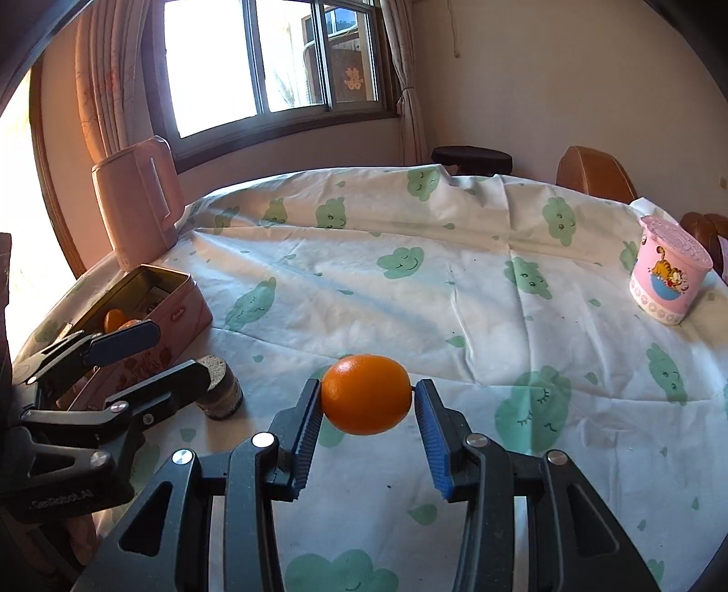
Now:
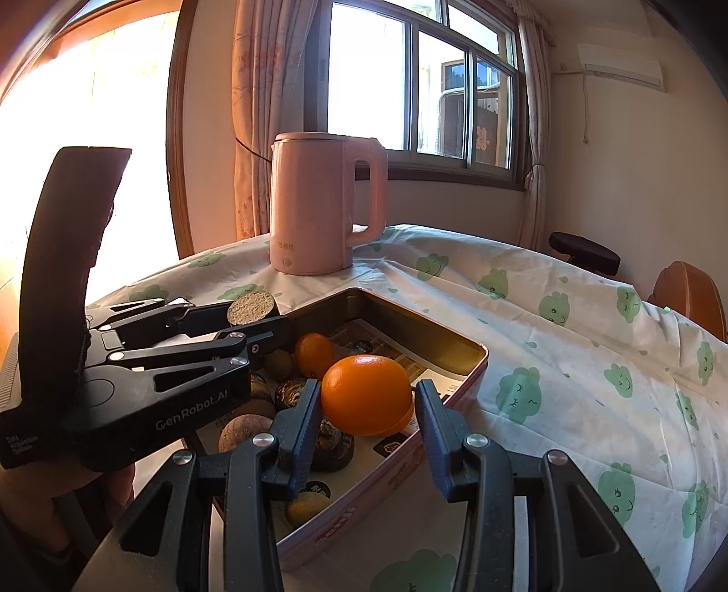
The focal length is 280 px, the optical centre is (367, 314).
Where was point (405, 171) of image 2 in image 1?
[262, 133]
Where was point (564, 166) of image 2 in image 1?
[437, 84]
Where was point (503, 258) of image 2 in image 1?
[283, 187]
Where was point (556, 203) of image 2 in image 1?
[436, 120]
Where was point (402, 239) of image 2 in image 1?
[206, 205]
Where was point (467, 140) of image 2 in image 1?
[324, 86]
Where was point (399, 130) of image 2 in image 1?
[251, 98]
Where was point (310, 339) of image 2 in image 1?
[110, 314]
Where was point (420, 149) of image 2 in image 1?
[275, 108]
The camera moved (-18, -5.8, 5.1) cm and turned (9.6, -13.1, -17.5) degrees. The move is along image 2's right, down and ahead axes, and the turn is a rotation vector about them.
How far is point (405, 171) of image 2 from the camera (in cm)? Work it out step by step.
Same point in image 1: (262, 133)
Lens distortion: too large to triangulate
Estimated depth: about 124.5 cm
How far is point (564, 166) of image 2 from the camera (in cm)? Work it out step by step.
Same point in image 1: (437, 84)
Lens distortion: too large to triangulate
Estimated depth: about 166.6 cm
